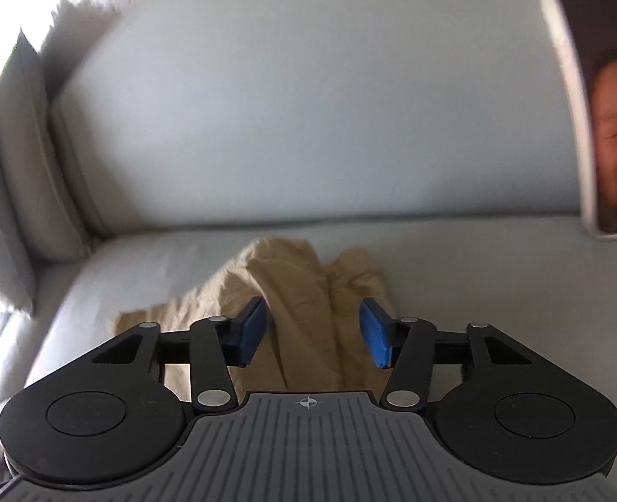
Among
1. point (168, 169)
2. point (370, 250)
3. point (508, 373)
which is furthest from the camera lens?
point (168, 169)

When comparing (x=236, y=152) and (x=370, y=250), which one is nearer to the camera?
(x=370, y=250)

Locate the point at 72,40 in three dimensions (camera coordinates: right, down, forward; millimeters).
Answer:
(-407, -352, 356)

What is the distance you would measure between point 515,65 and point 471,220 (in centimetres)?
10.3

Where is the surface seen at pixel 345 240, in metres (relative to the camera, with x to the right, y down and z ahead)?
(0.027, -0.008, 0.231)

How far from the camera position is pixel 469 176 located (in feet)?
0.598

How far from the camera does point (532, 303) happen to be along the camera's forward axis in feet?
0.464

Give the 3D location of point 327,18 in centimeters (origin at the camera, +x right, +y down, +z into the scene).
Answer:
(1.2, -14.5, 16.6)

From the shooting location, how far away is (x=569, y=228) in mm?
151

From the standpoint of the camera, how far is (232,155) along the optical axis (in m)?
0.264

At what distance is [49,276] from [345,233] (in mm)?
592

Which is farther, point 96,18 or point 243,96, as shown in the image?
point 96,18

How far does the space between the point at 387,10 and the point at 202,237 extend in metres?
0.266

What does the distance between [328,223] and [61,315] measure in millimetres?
434

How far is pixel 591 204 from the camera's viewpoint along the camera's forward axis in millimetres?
131

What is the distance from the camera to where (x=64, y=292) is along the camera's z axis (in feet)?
1.468

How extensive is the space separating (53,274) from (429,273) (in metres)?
0.641

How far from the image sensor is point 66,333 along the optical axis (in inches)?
13.61

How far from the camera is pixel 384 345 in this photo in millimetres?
95

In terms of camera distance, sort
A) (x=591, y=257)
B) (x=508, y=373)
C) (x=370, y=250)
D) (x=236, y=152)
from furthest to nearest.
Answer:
(x=236, y=152) → (x=370, y=250) → (x=591, y=257) → (x=508, y=373)

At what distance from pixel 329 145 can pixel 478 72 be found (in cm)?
11.2

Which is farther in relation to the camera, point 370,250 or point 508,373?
point 370,250

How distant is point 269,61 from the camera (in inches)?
7.89
